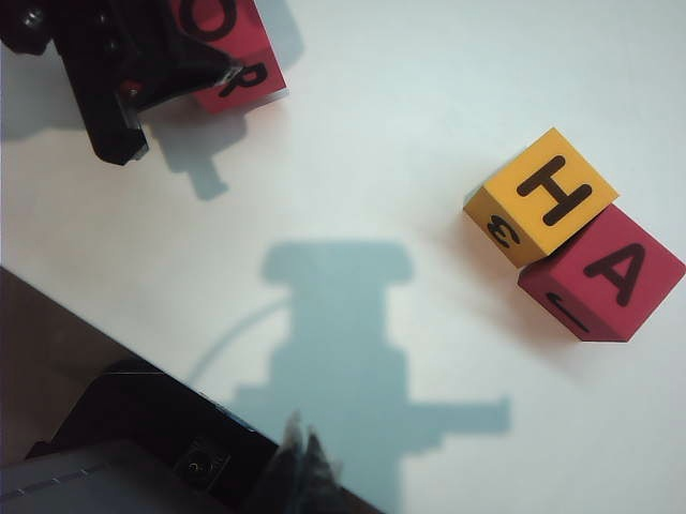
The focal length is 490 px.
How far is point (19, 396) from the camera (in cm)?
103.7
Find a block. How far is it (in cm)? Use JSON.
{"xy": [606, 281], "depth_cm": 24.6}
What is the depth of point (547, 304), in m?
0.286
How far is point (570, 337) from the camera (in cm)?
29.1
